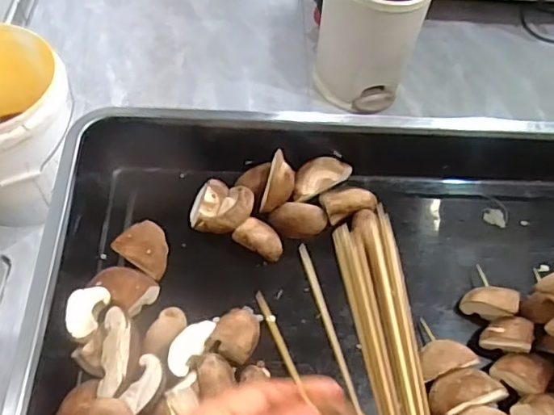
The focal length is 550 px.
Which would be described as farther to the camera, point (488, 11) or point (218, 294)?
point (488, 11)

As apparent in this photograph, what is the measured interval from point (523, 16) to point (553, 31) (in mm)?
111

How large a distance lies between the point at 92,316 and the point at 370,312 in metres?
0.245

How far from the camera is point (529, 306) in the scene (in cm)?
47.5

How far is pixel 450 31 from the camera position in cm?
171.1

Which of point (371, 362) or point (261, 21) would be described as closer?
point (371, 362)

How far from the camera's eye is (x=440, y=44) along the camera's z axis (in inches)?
66.81

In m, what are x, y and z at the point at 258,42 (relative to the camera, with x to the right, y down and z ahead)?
(-0.054, -0.488, 1.633)

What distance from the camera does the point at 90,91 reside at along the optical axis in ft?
4.818

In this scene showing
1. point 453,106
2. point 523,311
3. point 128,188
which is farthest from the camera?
point 453,106

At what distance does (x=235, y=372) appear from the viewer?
0.449 m

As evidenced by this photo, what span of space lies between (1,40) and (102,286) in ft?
3.065

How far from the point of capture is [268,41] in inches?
64.64

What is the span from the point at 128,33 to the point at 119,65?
11.2 centimetres

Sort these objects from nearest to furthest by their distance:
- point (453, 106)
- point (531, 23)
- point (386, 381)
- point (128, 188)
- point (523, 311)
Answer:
point (386, 381), point (523, 311), point (128, 188), point (453, 106), point (531, 23)

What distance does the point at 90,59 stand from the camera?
5.222 feet

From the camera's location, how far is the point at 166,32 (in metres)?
1.605

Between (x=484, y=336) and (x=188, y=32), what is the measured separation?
4.456 feet

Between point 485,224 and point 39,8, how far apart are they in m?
1.548

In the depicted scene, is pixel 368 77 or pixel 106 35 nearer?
pixel 368 77

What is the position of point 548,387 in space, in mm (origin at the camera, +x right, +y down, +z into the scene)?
(216, 143, 439)

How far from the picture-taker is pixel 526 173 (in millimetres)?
603

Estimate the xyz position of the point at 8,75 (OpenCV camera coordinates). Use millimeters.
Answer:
(-584, -287, 1201)
